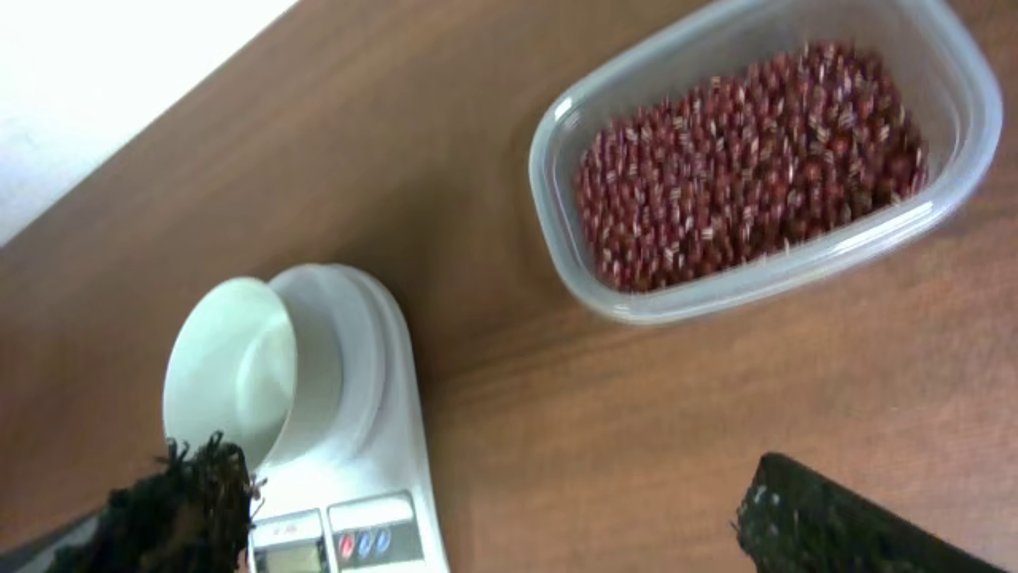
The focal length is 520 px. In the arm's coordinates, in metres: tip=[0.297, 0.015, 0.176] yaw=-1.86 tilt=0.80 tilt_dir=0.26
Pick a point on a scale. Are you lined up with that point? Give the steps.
Scale: pixel (344, 516)
Where the gripper would land if lowered vertically: (685, 434)
Offset right in the image ≈ -0.201 m
Offset up in the image ≈ -0.054 m
Image right, in the arm's axes = (cos(yaw), sin(yaw)) = (cos(-1.86), sin(-1.86)) = (-0.285, -0.958)
Image up, in the arm's axes = (-sin(yaw), cos(yaw)) = (0.958, -0.285)
Move = offset right · image right + offset up · image up = -0.201 · (-0.285, -0.958) + (-0.054) · (0.958, -0.285) = (0.006, 0.208) m
New position = tip + move = (0.297, 0.015) + (0.006, 0.208) = (0.303, 0.223) m
Distance to move = √(0.006² + 0.208²) = 0.208 m
Lined up (within 0.02 m)? 0.208 ≥ 0.02, so no
